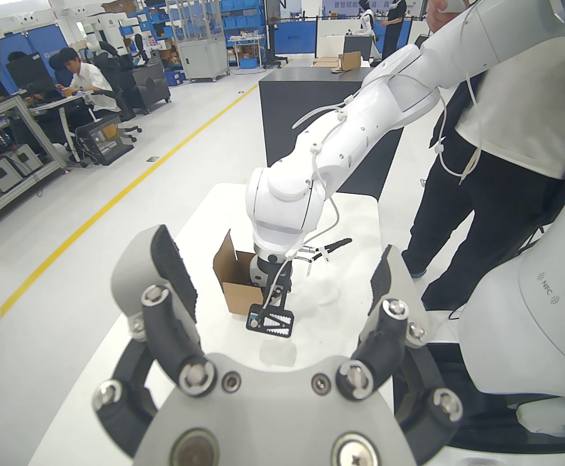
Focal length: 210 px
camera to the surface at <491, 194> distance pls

56.4cm.

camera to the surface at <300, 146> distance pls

26.8cm.

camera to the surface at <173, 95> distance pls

441.8cm.

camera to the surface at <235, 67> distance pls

571.8cm.

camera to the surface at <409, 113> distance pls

29.6cm.

